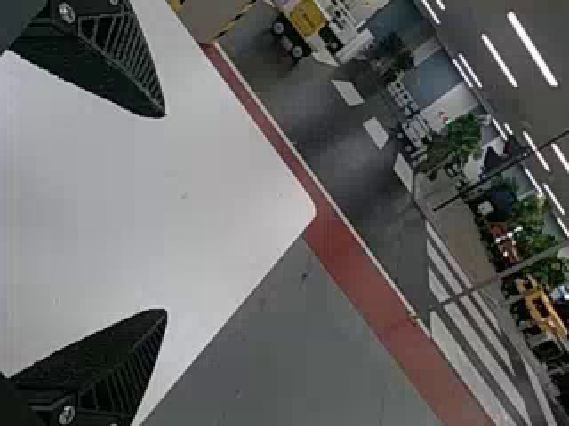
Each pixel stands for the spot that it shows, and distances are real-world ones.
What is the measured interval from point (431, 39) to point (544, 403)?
287.37 inches

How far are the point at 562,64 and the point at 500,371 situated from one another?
404.2 cm

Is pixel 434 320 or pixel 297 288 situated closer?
pixel 297 288

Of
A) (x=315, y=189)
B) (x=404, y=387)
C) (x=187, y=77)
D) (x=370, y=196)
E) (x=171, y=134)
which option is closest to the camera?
(x=171, y=134)

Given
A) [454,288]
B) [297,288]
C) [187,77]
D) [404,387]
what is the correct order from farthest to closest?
[454,288] > [404,387] > [297,288] > [187,77]

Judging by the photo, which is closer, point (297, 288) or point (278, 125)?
point (297, 288)

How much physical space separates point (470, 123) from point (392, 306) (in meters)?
6.72

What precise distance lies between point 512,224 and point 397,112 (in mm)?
4058

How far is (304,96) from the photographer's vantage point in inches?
181.89

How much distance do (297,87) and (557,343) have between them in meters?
6.45

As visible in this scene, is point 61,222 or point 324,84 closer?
point 61,222

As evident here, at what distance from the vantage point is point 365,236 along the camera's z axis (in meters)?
3.49

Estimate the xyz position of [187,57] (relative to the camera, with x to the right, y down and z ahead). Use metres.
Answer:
(-0.164, -0.266, 0.674)

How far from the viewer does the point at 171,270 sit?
15.30 inches

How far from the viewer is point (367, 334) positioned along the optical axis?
2504 mm

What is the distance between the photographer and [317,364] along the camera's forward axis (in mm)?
1927

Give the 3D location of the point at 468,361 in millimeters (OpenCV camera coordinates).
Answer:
(1912, 1546, 3845)

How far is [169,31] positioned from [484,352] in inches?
201.50

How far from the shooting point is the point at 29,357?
0.26 meters

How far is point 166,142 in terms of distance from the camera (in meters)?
0.50

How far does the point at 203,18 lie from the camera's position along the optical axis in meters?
2.67

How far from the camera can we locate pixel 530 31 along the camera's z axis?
4.97 m

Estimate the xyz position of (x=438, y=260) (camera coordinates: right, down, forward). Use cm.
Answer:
(219.5, 67.3, 533.3)
